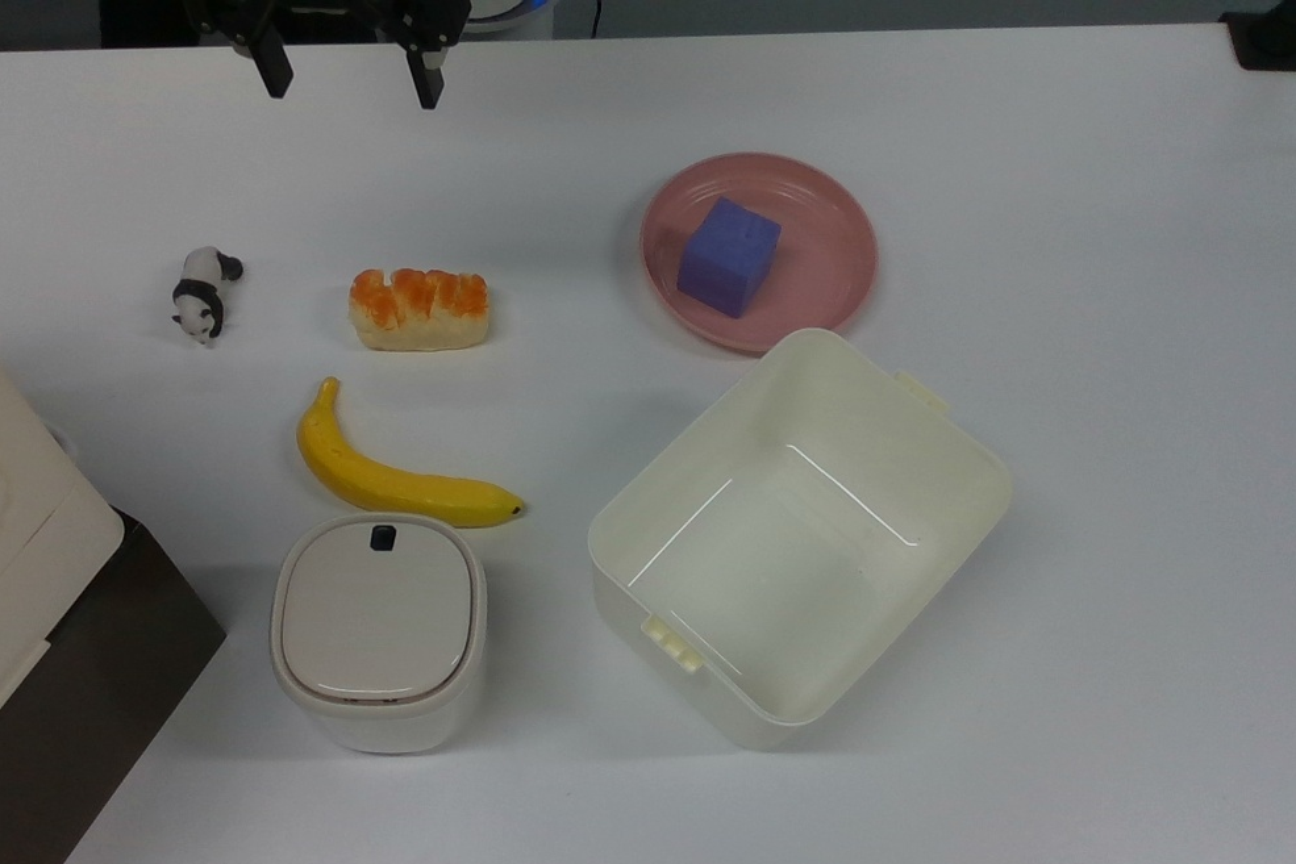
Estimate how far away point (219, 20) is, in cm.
62.8
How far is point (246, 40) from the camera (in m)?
0.628
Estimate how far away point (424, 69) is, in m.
0.622
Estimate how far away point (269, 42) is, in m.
0.644
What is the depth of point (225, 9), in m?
0.627
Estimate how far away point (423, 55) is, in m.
0.614
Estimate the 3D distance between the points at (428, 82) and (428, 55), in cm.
1.8
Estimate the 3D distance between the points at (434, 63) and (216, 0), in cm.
12.4
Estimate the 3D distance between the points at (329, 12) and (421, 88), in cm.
6.0
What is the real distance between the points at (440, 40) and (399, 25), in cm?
2.2
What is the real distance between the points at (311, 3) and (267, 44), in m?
0.059
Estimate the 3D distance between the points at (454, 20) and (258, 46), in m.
0.116
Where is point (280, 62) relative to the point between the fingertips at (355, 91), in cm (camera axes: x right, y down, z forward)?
-4.2, -1.6, 0.0
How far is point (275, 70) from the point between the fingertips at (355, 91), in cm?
4.6
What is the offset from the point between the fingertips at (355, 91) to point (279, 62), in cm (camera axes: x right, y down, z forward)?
-4.3, -1.6, 0.0
